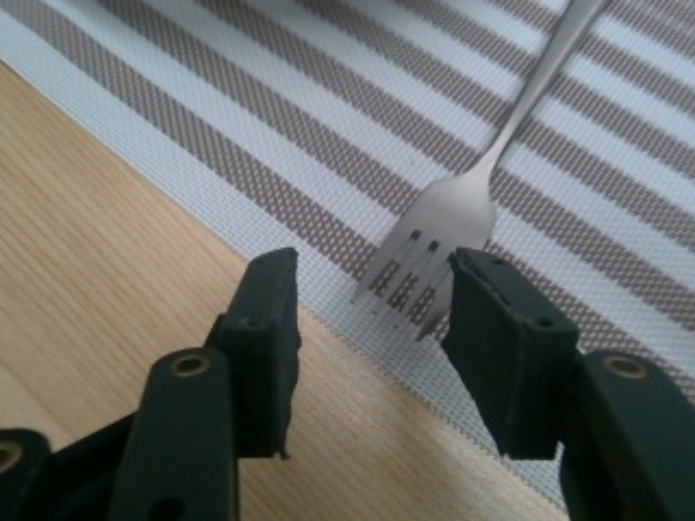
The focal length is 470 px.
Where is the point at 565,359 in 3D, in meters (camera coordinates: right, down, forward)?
(0.033, 0.015, 0.071)

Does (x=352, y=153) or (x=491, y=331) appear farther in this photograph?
(x=352, y=153)

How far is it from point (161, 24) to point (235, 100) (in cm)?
4.2

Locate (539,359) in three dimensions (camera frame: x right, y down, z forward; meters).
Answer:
(0.029, 0.015, 0.071)

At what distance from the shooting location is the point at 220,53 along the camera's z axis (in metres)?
0.156

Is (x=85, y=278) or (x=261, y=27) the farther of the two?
(x=261, y=27)

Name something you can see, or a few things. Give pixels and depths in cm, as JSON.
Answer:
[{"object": "striped mat", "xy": [233, 140], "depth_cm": 14.4}, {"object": "fork", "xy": [439, 233], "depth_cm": 13.6}, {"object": "bench", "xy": [5, 270], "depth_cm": 12.7}]

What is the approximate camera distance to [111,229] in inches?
5.21

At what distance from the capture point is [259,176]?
0.140m

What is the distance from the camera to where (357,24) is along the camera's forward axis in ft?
0.535

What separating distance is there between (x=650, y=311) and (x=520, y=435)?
0.267 ft

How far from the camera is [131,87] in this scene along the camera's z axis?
14.9 cm

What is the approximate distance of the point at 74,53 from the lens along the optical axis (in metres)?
0.153

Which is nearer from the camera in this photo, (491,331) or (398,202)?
(491,331)

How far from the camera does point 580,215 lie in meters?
0.141

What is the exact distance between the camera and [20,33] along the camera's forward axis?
0.508 feet

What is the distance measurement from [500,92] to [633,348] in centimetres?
8.8
